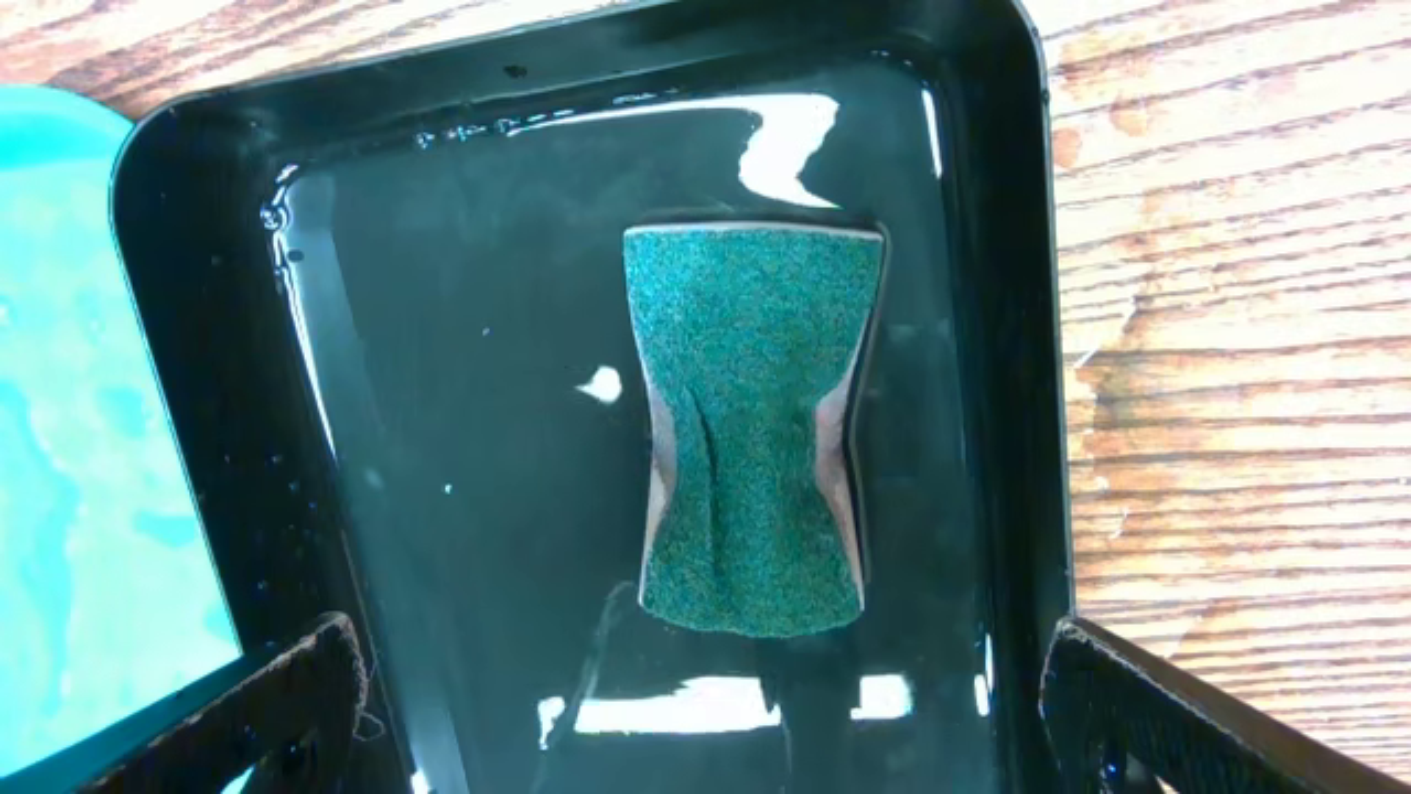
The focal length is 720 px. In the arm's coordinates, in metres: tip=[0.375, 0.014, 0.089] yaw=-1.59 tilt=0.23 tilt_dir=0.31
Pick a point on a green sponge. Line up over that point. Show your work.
Green sponge: at (750, 420)
Going straight down, the gripper lands at: (723, 489)
Error right in the image ≈ 0.006 m
Error up in the image ≈ 0.016 m
Image right, in the arm's axes = (cos(yaw), sin(yaw)) = (cos(-1.59), sin(-1.59)) = (-0.019, -1.000)
Image up, in the arm's axes = (-sin(yaw), cos(yaw)) = (1.000, -0.019)
Move = error right * image right + error up * image up = 0.006 * (-0.019, -1.000) + 0.016 * (1.000, -0.019) = (0.016, -0.006) m
New position = tip + move = (0.375, 0.014) + (0.016, -0.006) = (0.391, 0.008) m
Length of the move = sqrt(0.016^2 + (-0.006)^2) = 0.017 m
Lined up before moving (within 0.02 m)? 0.017 < 0.02, so yes
